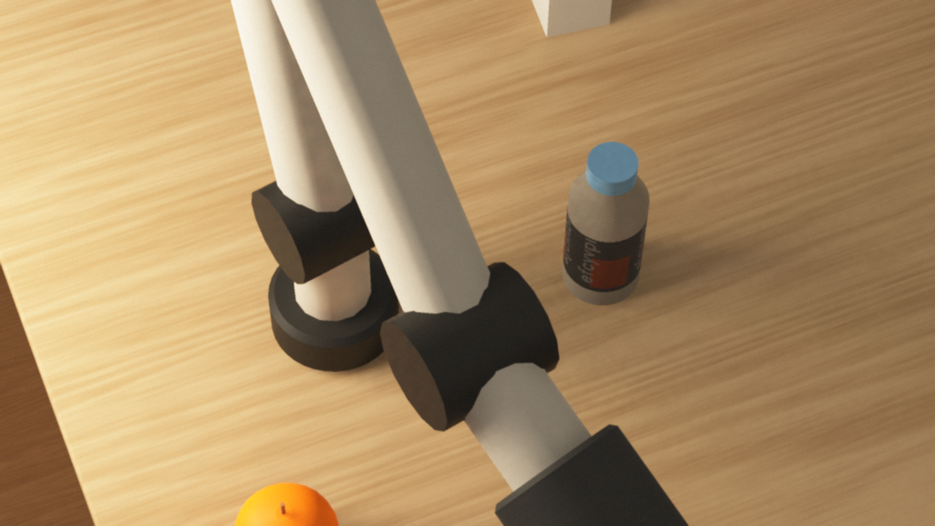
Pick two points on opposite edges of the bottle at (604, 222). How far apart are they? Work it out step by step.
Physical size ~ 4.7 cm
Edge pixels: (566, 219), (645, 227)
Apparent size = sqrt((645 - 566)**2 + (227 - 219)**2) = 79 px
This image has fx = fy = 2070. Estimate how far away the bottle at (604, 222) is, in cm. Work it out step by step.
Depth = focal length * physical size / apparent size = 2070 * 4.7 / 79 = 123.2 cm
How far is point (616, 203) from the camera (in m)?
1.216
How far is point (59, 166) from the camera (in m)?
1.348
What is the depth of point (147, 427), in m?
1.238
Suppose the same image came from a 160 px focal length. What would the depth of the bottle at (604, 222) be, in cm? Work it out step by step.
Depth = focal length * physical size / apparent size = 160 * 4.7 / 79 = 9.5 cm
